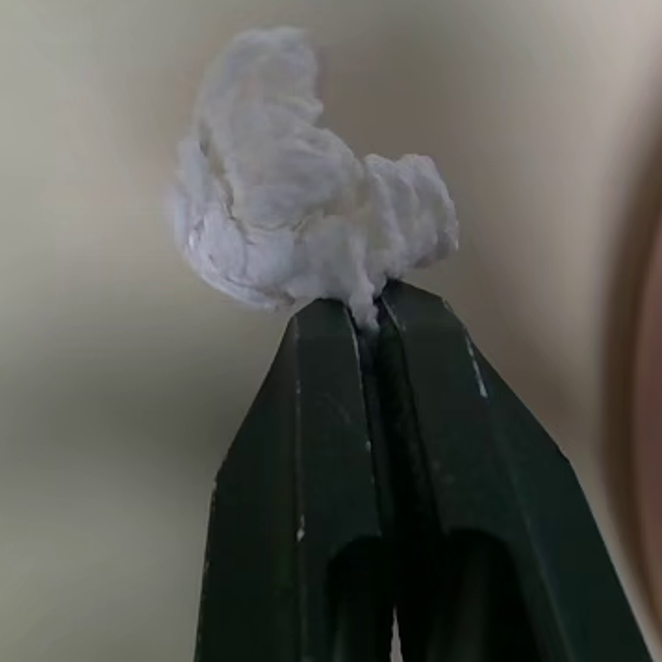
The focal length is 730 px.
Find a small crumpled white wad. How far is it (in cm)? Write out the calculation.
Location: (293, 191)
Opposite edges: (206, 282), (345, 143)
Apparent size = √((345 - 206)² + (282 - 143)²) = 197 px
Real size ≈ 2.6 cm
Distance from the camera = focal length × real size / apparent size = 730 × 2.6 / 197 = 9.6 cm
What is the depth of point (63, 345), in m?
0.096
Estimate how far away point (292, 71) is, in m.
0.100
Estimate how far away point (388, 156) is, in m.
0.113
